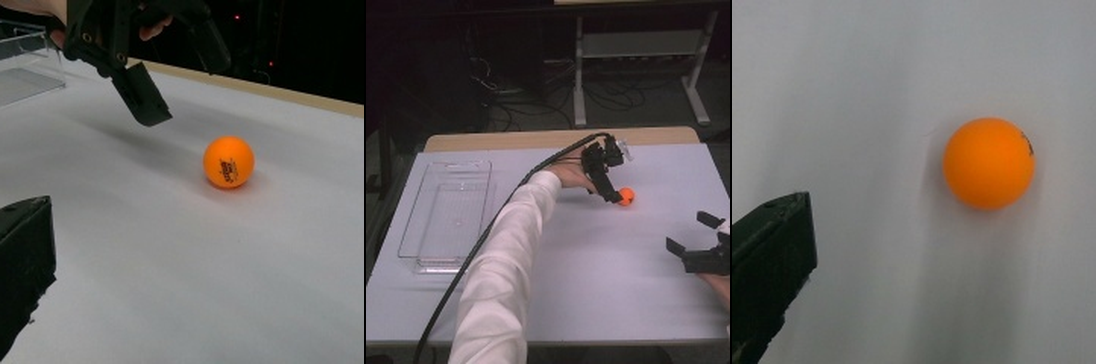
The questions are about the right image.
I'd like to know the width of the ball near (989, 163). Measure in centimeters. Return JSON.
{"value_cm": 3.9}
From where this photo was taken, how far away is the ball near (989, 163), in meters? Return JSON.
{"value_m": 0.133}
